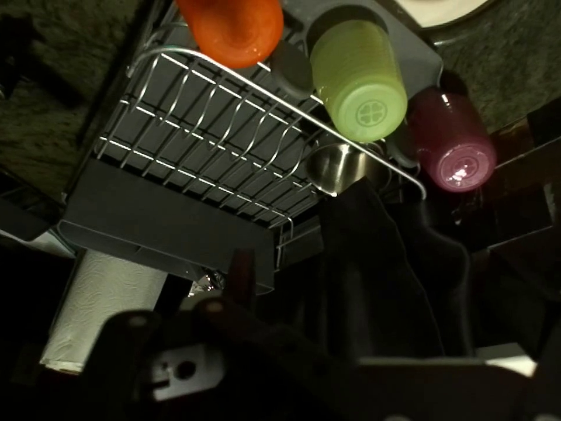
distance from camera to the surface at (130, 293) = 0.690 meters
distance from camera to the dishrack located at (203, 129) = 0.511 meters
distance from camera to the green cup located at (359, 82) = 0.310 meters
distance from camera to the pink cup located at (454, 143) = 0.373 meters
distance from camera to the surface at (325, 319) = 0.540 meters
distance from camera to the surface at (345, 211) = 0.495 meters
